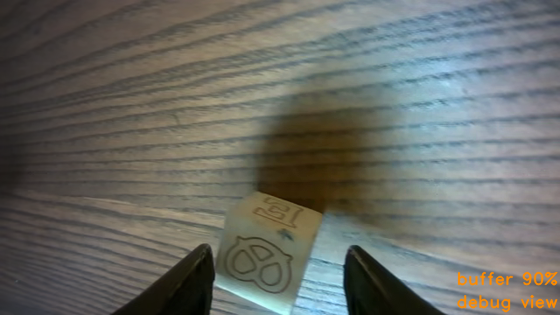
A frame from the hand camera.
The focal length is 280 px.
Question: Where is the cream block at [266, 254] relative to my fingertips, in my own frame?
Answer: Left by 3 millimetres; up by 5 millimetres; back by 2 millimetres

